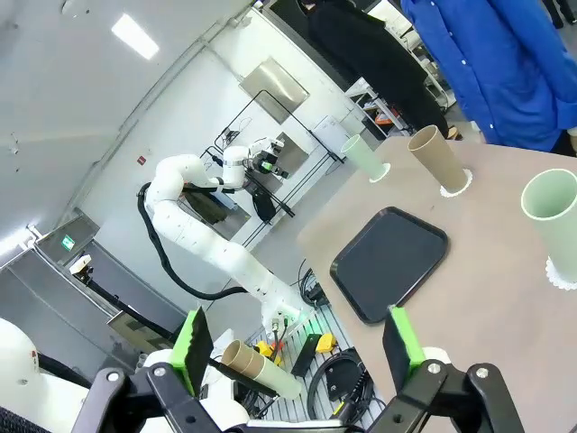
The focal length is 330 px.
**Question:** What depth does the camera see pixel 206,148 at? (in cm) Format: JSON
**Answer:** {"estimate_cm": 407.9}

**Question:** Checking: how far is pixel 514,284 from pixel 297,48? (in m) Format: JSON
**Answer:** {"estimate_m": 4.095}

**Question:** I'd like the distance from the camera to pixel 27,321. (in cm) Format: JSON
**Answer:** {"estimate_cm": 240.9}

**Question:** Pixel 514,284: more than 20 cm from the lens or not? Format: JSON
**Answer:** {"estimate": true}

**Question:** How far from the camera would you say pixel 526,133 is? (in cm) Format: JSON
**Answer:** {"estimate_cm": 70.0}

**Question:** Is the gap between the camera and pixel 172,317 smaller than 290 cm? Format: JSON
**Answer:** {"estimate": false}

